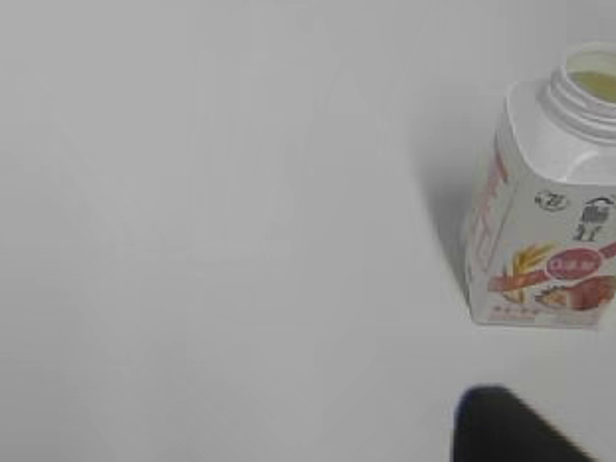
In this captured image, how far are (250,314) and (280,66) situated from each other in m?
0.163

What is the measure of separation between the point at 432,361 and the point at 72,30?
0.281m

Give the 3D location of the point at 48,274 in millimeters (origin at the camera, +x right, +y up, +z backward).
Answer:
(-117, -20, -431)

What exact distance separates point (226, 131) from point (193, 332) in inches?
4.82

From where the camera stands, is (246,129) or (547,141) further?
(246,129)

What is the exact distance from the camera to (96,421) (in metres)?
0.387

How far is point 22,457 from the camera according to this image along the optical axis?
0.375m

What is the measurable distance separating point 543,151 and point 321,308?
11.8cm

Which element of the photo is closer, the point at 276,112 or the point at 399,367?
the point at 399,367

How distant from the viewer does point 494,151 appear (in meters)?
0.394

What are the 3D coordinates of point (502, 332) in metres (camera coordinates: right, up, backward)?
(0.080, -0.042, -0.427)

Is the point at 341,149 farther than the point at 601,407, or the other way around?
the point at 341,149

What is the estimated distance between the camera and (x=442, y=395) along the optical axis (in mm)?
404

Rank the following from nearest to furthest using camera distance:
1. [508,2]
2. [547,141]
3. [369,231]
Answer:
[547,141]
[369,231]
[508,2]

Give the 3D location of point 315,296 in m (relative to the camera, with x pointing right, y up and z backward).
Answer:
(0.003, -0.028, -0.431)

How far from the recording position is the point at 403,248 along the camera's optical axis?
45.0cm

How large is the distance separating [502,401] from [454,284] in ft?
1.063

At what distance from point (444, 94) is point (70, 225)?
20.6cm

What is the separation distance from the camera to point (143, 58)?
53.0 cm

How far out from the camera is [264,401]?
397 mm

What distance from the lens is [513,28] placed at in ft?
1.816

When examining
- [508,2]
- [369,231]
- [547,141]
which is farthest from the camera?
[508,2]

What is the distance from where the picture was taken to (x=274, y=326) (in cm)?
42.0
